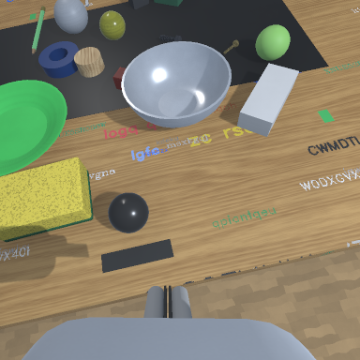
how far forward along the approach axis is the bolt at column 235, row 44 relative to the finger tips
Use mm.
About 276 millimetres, forward only.
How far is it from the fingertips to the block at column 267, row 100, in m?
The gap is 0.278 metres.
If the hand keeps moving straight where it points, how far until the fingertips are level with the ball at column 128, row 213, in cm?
Approximately 12.5 centimetres.
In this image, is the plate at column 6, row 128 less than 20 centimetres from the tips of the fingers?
Nope.
